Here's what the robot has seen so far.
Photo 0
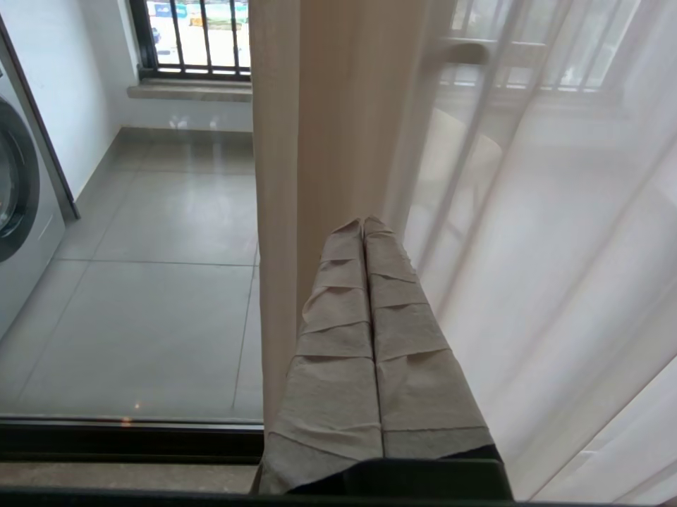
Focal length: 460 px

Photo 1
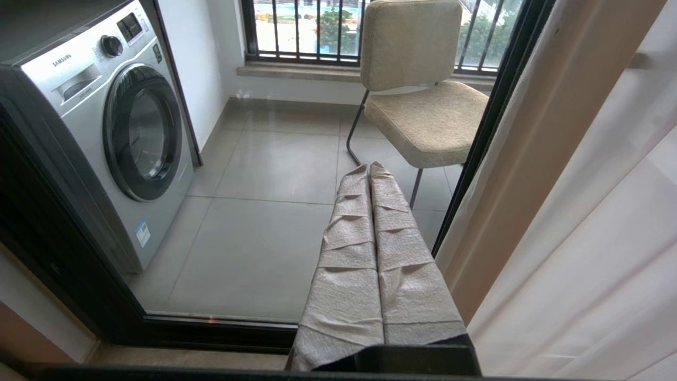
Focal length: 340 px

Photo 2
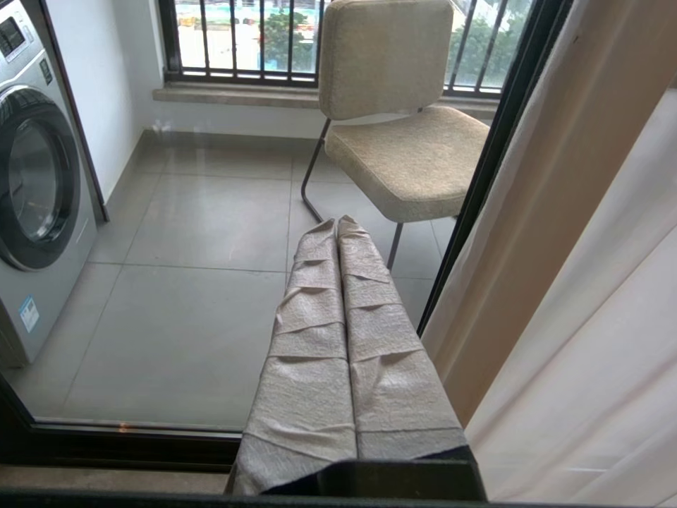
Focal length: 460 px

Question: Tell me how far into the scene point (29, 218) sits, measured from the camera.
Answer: 1.12 metres

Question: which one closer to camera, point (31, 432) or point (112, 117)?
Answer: point (31, 432)

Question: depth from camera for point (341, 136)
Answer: 1.58 metres

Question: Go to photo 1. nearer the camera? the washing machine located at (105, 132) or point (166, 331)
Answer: the washing machine located at (105, 132)

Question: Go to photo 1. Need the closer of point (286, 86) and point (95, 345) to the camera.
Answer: point (95, 345)

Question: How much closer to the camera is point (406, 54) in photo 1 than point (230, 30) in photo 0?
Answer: 0.33 metres

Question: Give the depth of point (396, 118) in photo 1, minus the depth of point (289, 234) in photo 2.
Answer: -0.26 metres

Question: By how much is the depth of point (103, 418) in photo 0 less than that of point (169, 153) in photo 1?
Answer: 0.21 metres

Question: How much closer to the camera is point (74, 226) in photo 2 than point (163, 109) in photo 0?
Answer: 0.68 metres

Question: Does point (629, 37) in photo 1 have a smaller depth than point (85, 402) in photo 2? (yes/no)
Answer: yes

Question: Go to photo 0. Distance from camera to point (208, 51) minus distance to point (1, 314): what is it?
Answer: 0.68 metres

